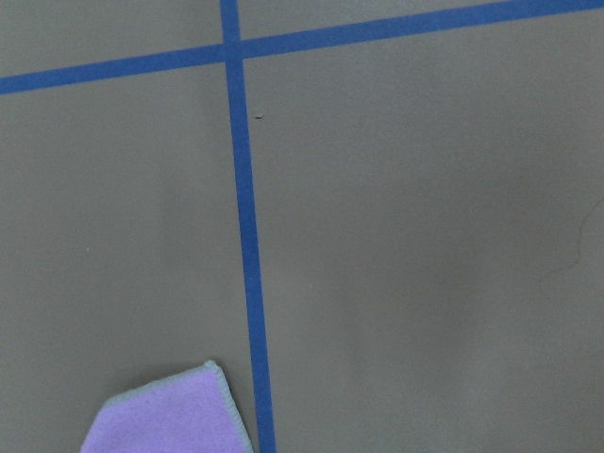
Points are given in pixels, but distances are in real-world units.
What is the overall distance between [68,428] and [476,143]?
297 mm

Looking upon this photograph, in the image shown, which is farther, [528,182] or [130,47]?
[130,47]

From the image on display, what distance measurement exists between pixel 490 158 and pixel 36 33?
0.892 ft

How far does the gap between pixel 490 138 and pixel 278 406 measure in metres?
0.19

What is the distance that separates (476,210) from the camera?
0.23 metres

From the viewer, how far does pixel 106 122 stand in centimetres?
25.7

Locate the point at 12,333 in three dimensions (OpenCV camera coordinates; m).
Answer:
(-0.184, 0.069, 0.276)

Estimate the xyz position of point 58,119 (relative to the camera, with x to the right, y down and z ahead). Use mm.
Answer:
(-147, -64, 262)

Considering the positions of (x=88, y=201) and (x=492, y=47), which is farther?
(x=88, y=201)

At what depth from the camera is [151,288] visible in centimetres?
25.9

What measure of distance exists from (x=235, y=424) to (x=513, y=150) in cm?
21.3

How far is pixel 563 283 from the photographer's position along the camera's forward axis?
22.6 centimetres

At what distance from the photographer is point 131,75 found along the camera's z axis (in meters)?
0.25

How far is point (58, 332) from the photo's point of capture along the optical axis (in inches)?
10.65

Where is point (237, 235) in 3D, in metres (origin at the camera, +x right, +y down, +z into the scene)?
(-0.038, 0.006, 0.249)

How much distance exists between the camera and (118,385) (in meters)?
0.27

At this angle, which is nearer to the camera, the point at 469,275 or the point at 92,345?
the point at 469,275

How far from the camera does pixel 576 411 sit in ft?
0.75

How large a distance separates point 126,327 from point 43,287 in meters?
0.06

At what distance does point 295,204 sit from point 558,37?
15.8 centimetres

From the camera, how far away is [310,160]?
0.789 ft
